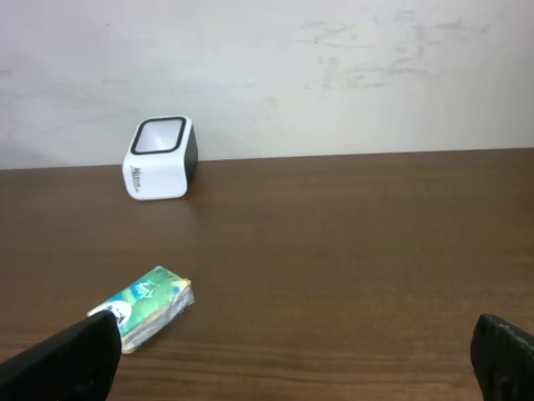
lateral correction for the teal packet = left
